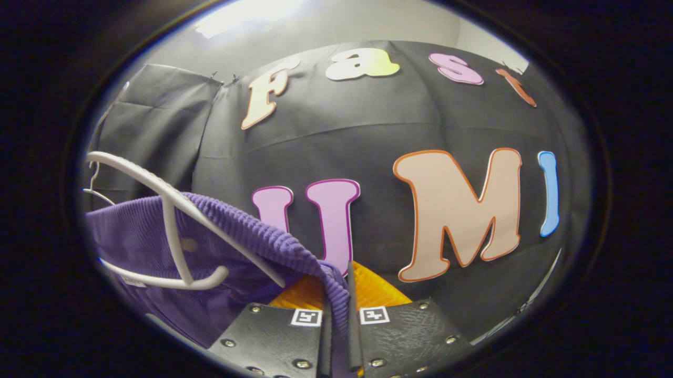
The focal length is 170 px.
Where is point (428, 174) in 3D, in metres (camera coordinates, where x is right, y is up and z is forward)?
(0.180, 0.043, 0.299)

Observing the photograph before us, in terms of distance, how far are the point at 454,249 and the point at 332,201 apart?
0.32 metres

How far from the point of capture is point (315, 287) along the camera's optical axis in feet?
0.30

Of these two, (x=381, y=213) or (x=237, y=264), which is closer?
(x=237, y=264)

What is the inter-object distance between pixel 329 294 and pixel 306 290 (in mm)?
16

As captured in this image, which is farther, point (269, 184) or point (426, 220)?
point (269, 184)

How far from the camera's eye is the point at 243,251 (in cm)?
9.5

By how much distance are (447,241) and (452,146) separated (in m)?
0.24

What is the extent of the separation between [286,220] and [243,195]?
186 millimetres

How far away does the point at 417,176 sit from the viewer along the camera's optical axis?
30.6cm

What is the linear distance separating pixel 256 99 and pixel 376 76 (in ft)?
1.52

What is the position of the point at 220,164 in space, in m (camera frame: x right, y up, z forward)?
(-0.434, 0.122, 0.502)

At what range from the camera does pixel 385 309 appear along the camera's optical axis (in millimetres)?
61

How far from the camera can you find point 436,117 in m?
0.32

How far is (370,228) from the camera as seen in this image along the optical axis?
1.161 ft

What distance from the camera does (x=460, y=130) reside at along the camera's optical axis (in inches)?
11.73

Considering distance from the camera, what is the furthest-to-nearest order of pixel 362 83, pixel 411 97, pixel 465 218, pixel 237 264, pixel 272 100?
pixel 272 100 > pixel 362 83 > pixel 411 97 > pixel 465 218 > pixel 237 264

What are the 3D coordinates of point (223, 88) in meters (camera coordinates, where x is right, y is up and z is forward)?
(-0.695, 0.720, 0.636)

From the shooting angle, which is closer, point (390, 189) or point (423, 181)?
point (423, 181)

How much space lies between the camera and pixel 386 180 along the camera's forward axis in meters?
0.35

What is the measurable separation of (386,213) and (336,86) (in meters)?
0.44

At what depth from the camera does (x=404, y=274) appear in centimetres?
32.5

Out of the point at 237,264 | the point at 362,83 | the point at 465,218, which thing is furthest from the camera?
the point at 362,83
